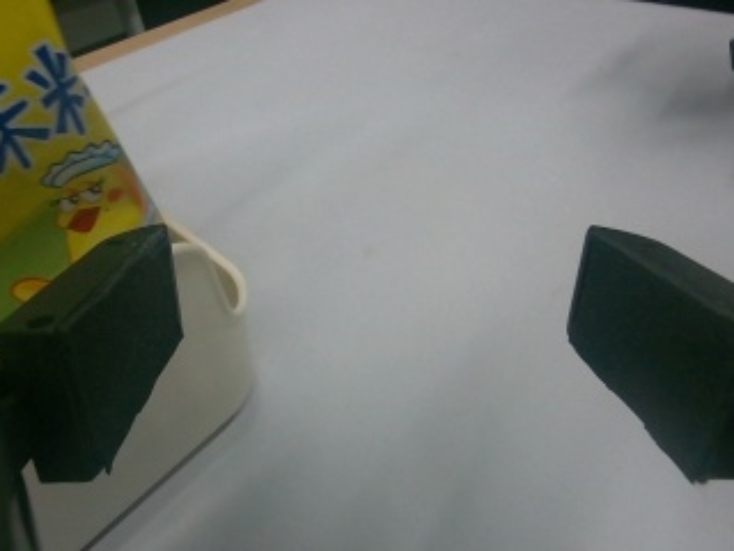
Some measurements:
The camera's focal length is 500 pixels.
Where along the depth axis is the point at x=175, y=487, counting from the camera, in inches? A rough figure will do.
I'd estimate 6 inches.
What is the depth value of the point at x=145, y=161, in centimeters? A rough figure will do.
31 centimeters, roughly.
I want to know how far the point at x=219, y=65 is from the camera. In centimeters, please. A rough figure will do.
The camera is 42 centimeters from the point at x=219, y=65.
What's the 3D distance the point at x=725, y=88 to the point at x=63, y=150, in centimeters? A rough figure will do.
Straight line: 42 centimeters.
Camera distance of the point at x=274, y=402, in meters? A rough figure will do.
Somewhere near 0.19 meters.
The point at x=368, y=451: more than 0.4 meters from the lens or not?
No
